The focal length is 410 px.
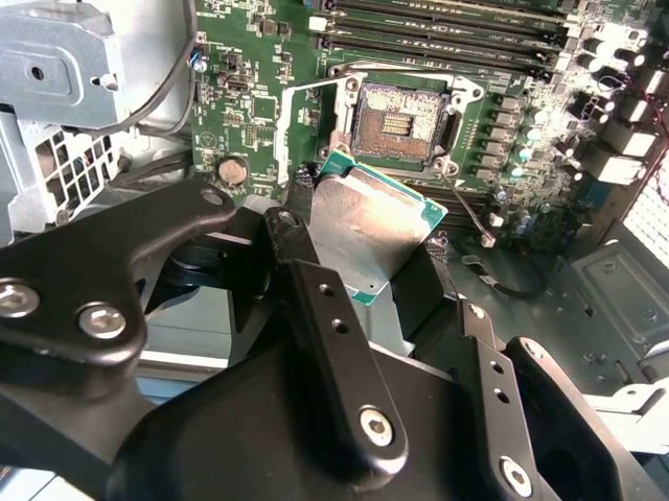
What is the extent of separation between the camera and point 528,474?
2.65 inches

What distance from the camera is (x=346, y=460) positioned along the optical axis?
5.9 centimetres

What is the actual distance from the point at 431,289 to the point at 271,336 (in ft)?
0.19

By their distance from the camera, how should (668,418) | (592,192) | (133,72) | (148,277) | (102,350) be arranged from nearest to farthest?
(102,350) < (148,277) < (668,418) < (133,72) < (592,192)

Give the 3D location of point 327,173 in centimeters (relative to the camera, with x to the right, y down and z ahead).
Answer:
(-0.2, -2.4, 13.6)

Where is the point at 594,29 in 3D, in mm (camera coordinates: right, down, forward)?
(159, -133, 249)

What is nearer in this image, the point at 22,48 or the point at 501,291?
the point at 22,48

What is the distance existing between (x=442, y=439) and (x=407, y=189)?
84 millimetres

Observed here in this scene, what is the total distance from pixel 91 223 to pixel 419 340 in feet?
0.30

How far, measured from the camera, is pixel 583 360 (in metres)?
0.25

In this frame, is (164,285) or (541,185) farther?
(541,185)

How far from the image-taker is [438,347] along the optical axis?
11.3 cm

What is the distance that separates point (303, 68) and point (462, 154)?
0.13 m

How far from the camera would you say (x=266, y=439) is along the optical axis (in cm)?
6.2

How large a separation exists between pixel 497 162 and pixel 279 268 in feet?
0.82

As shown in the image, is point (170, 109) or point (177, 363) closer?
point (177, 363)

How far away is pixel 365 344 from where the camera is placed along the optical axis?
7.9 cm

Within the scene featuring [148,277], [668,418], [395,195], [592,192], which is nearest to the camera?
[148,277]

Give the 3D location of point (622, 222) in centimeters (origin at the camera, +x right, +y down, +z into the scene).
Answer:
(20.1, -1.8, 28.5)

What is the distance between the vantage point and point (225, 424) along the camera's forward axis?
0.201 ft

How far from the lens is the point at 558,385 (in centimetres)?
9.9

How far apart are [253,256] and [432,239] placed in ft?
0.22

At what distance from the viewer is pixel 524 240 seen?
338 millimetres
